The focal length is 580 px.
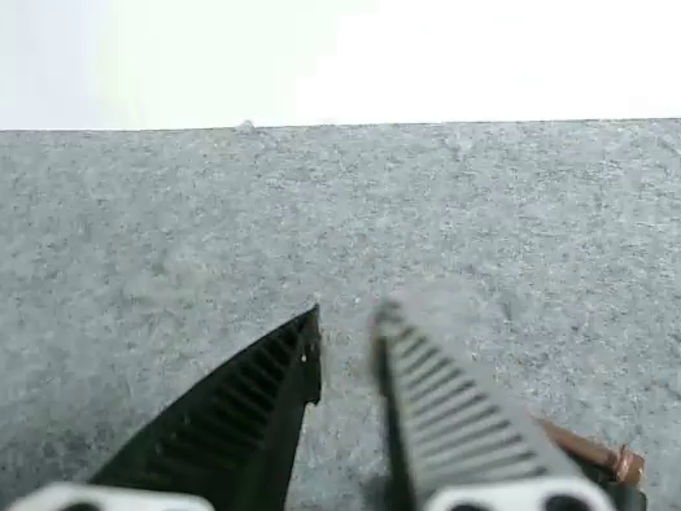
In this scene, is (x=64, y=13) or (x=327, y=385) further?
(x=64, y=13)

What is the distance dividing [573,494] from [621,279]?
314 mm

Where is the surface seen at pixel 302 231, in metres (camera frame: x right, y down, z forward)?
(-0.024, -0.016, 0.377)

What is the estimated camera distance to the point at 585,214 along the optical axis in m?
0.402

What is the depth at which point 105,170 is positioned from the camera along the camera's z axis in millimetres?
414

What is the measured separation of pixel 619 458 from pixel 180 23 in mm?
358

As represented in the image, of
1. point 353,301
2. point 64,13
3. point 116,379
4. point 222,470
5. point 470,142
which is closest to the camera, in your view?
point 222,470

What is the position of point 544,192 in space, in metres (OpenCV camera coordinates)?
(0.145, -0.045, 0.417)

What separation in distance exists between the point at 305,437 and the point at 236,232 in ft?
0.492

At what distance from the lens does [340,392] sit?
11.44 inches

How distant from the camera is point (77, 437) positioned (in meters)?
0.268

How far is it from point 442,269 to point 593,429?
0.121m

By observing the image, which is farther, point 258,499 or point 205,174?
point 205,174

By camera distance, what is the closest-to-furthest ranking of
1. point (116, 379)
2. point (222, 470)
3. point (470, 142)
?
point (222, 470), point (116, 379), point (470, 142)

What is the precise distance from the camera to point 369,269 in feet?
1.165

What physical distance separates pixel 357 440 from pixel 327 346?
55 mm

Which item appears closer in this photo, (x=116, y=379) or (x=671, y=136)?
(x=116, y=379)

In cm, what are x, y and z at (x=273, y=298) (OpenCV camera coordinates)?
(-3.8, 2.5, 33.4)

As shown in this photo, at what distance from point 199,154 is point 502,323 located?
249mm

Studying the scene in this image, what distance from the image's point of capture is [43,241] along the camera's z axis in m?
0.359

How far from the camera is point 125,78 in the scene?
1.340 ft

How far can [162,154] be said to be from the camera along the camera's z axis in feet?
1.414

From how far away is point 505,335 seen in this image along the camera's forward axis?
322 mm
